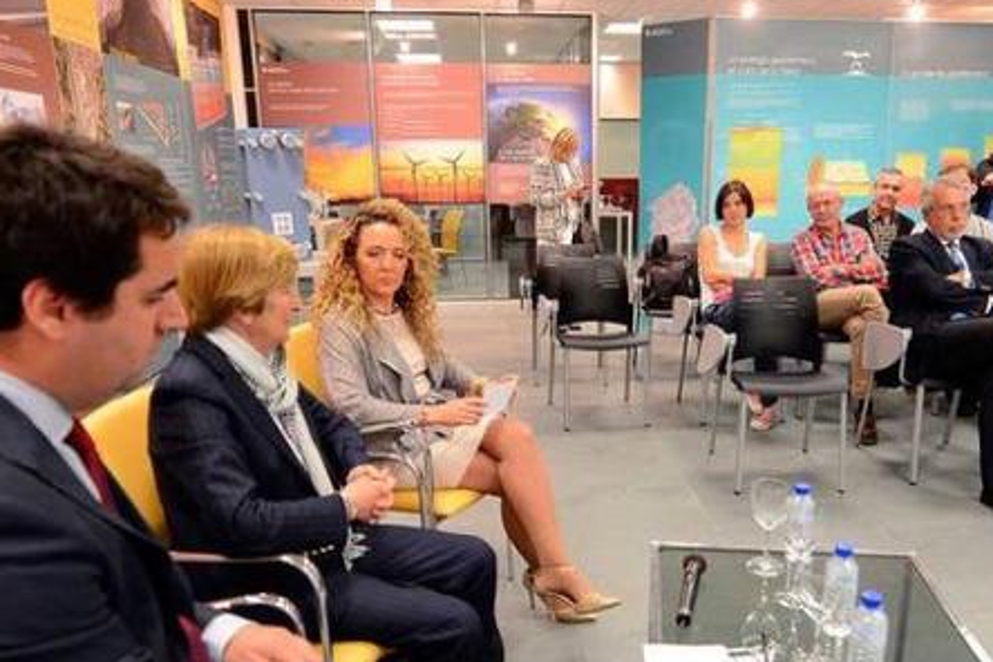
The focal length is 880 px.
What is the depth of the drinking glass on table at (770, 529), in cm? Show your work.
Edges: (769, 477), (767, 577)
Actual size across the view ≈ 24.9 cm
Apparent size = sqrt((769 - 767)^2 + (577 - 477)^2) = 100 px
Depth = focal length * actual size / apparent size = 880 * 24.9 / 100 = 219.1 cm
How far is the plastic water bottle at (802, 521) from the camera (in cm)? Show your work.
Edges: (802, 482), (799, 560)
Actual size across the view ≈ 18.4 cm
Apparent size = sqrt((802 - 799)^2 + (560 - 482)^2) = 78 px
Depth = focal length * actual size / apparent size = 880 * 18.4 / 78 = 207.6 cm
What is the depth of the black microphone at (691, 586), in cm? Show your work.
Edges: (697, 553), (678, 627)
Actual size across the view ≈ 18.4 cm
Apparent size = sqrt((697 - 678)^2 + (627 - 553)^2) = 76 px
Depth = focal length * actual size / apparent size = 880 * 18.4 / 76 = 213.1 cm
